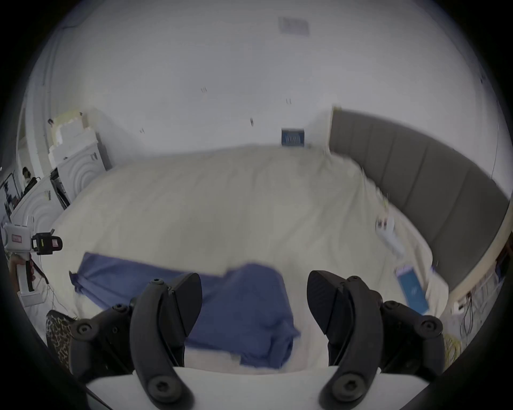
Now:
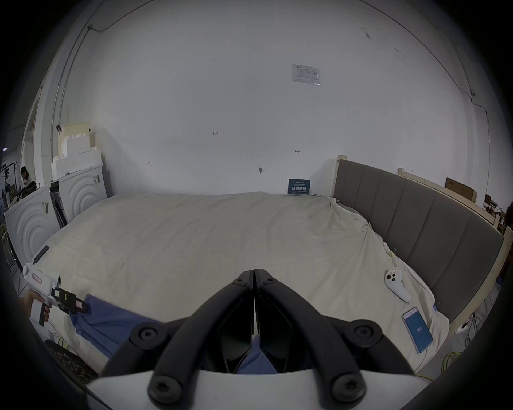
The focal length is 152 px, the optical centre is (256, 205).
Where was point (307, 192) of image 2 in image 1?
[301, 142]
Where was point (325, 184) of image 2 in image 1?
[320, 134]
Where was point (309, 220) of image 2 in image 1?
[299, 166]
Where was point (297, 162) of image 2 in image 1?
[289, 112]
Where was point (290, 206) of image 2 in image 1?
[281, 155]
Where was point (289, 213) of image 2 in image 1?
[279, 159]
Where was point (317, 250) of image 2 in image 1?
[302, 192]
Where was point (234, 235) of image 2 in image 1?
[221, 181]
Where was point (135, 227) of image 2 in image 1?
[131, 189]
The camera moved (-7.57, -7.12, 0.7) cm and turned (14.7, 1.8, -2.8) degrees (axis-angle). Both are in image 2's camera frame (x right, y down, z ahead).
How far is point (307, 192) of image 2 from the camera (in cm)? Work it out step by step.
Match in image 1: (301, 142)
Lens distortion: too large to triangulate
Depth by eye: about 118.7 cm
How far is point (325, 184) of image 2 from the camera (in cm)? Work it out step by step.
Match in image 1: (320, 134)
Lens distortion: too large to triangulate
Depth by eye: about 115.9 cm
